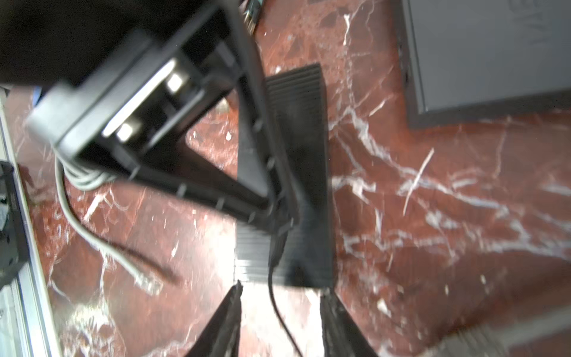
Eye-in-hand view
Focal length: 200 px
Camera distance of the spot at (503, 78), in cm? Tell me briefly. From where the picture was taken, the spot at (503, 78) is about 10.3 centimetres away.
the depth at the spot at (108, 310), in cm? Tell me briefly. From the lens, the spot at (108, 310) is about 20.6 centimetres away.
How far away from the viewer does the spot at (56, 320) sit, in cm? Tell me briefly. Along the camera's viewing axis, the spot at (56, 320) is 23.2 centimetres out.
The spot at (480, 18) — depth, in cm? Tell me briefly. The depth of the spot at (480, 18) is 11.1 centimetres.
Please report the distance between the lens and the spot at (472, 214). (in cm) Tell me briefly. The estimated depth of the spot at (472, 214) from the camera is 11.8 centimetres.
